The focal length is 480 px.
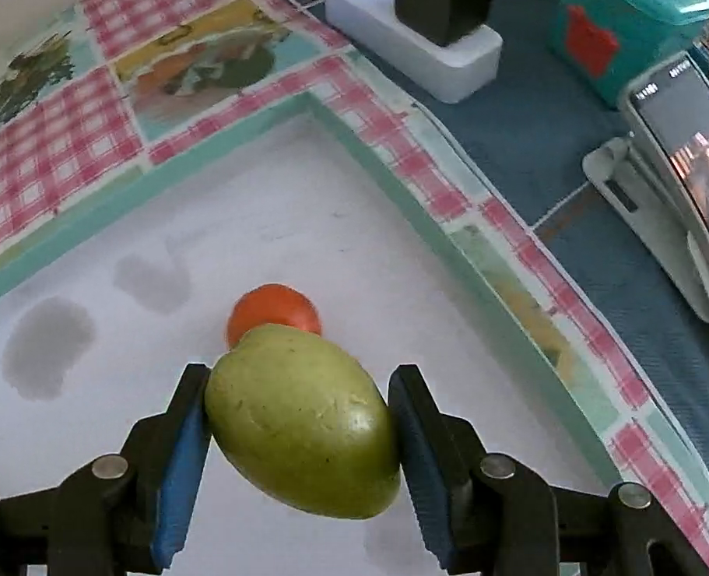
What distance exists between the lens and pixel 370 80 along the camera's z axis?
0.247m

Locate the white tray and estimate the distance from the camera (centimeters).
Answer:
[114, 343], 19.7 centimeters

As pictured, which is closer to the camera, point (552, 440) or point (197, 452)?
point (197, 452)

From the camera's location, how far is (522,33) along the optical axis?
0.277 metres

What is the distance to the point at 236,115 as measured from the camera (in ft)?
0.783

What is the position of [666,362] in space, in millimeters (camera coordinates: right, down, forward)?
(147, 37, 188)

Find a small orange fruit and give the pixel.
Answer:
(275, 314)

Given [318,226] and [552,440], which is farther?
[318,226]

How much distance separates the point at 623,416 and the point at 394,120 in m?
0.182

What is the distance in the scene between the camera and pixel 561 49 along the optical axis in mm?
259

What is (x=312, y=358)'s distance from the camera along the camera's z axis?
4.07 inches

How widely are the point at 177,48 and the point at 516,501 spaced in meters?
0.324

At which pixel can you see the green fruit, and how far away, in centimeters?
(304, 421), 9.5 centimeters

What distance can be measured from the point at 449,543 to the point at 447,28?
0.230 m

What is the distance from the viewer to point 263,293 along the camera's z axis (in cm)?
17.3

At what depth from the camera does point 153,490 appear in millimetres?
72

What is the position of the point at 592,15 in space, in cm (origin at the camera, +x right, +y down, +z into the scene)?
(14.1, -14.9, 21.4)

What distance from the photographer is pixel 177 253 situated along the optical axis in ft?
0.700

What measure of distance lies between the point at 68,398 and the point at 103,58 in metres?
0.249

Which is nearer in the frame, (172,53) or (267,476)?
(267,476)
